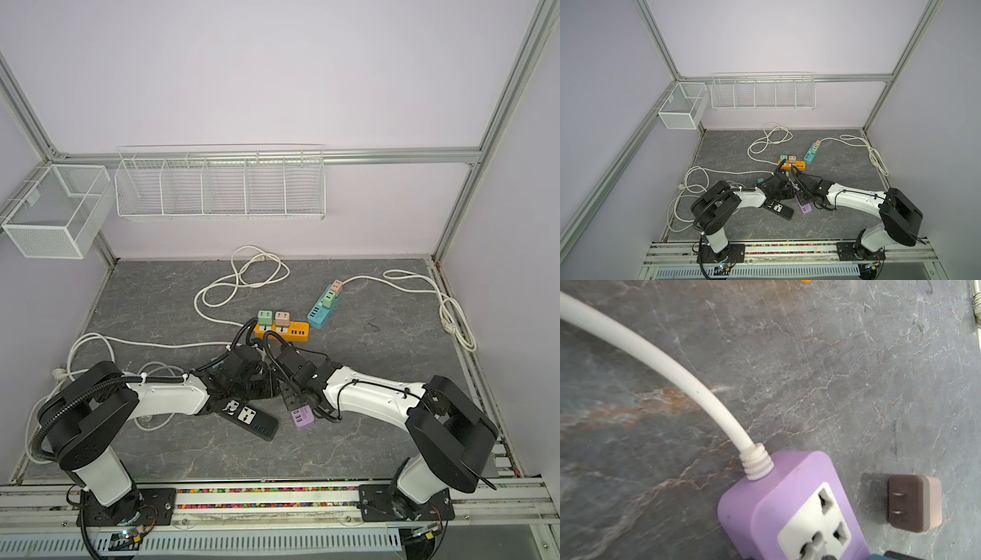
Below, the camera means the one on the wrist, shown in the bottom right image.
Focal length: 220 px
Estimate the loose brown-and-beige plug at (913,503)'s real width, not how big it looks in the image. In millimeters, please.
About 46 mm.
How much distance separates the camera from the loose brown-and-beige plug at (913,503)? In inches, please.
6.8 in or so.
